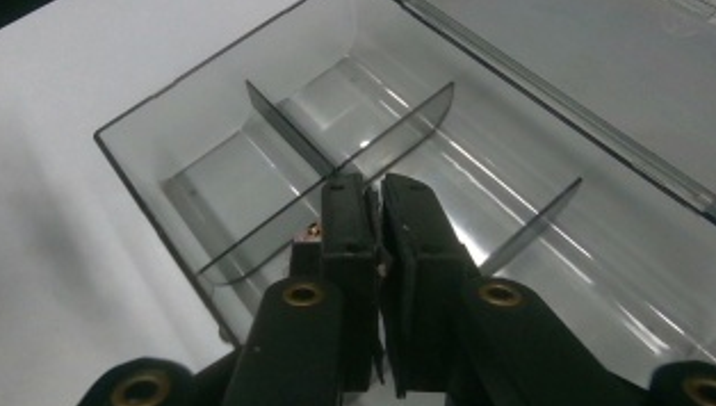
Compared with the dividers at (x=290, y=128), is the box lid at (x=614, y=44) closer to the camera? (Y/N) N
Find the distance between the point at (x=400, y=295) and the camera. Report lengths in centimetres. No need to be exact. Approximately 8 cm
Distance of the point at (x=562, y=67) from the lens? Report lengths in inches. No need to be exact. Approximately 9 in
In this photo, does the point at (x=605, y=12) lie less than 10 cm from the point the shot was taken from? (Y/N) N
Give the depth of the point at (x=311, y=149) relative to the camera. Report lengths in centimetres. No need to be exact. Approximately 19 cm
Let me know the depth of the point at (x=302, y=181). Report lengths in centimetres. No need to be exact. Approximately 20 cm
